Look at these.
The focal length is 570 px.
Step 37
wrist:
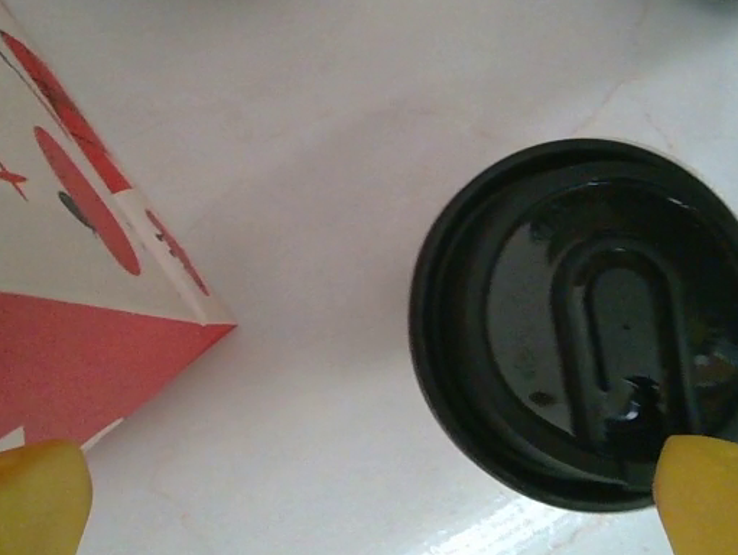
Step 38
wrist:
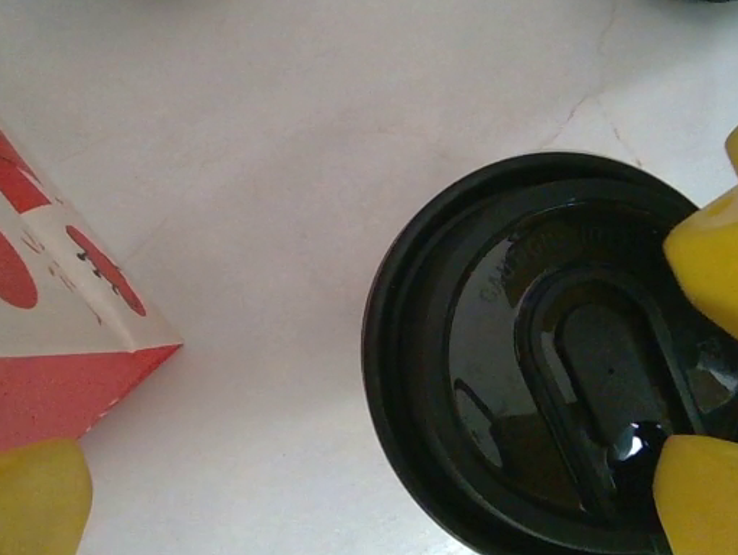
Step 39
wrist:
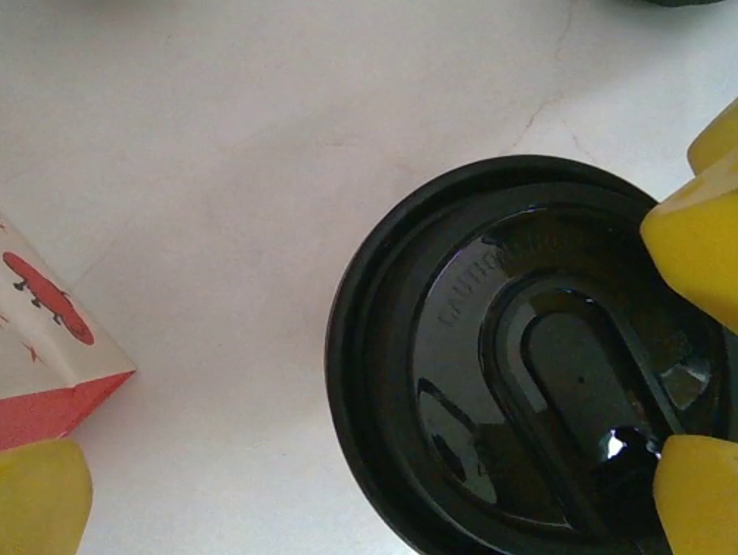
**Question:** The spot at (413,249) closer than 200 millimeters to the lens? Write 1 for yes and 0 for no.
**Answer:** 1

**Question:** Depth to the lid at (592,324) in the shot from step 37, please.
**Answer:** 123 millimeters

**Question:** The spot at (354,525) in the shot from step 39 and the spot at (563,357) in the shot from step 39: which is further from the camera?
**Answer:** The spot at (354,525) in the shot from step 39

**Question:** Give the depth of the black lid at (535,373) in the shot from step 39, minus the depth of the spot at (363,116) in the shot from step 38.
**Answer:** -119 millimeters

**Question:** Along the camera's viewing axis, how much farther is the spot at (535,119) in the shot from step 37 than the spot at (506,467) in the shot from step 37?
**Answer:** 121 millimeters

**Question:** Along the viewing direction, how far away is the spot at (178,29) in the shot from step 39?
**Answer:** 220 millimeters

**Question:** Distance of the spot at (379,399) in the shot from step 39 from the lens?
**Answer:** 109 millimeters

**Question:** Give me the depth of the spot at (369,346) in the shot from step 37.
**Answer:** 232 millimeters

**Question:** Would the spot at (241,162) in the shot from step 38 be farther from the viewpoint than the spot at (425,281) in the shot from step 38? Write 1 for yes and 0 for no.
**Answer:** 1

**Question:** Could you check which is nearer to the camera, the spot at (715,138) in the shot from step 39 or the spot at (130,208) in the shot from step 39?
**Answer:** The spot at (715,138) in the shot from step 39

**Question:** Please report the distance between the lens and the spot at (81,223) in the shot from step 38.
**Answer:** 211 millimeters

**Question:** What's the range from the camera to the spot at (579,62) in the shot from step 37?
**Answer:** 249 millimeters

